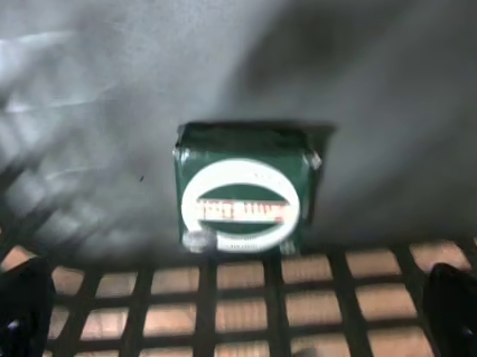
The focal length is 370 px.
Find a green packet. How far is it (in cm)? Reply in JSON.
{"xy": [246, 187], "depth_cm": 17.1}
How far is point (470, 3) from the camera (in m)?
0.15
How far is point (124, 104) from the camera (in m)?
0.17
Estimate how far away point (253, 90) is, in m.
0.17
